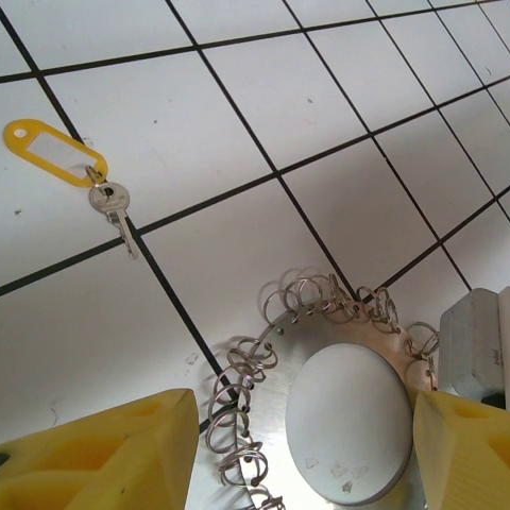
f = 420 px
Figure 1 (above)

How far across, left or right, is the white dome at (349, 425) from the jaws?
Right 2.7 centimetres
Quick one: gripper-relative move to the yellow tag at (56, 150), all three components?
Left 12.5 centimetres, up 2.7 centimetres, forward 14.2 centimetres
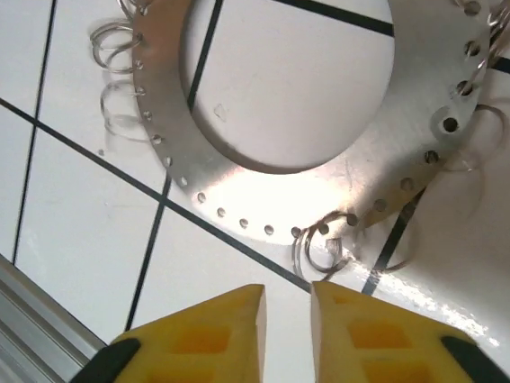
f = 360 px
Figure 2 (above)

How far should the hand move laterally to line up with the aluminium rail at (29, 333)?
Left 16.8 centimetres
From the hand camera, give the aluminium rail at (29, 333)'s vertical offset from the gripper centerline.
Down 12.7 centimetres
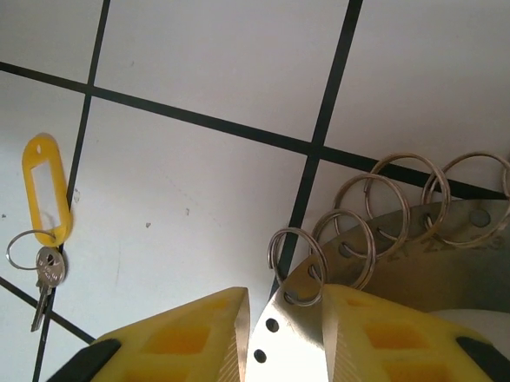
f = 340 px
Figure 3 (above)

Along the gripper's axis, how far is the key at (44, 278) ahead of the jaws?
Roughly 4.6 centimetres
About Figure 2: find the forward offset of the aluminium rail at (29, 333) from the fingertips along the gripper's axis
Roughly 9.1 centimetres
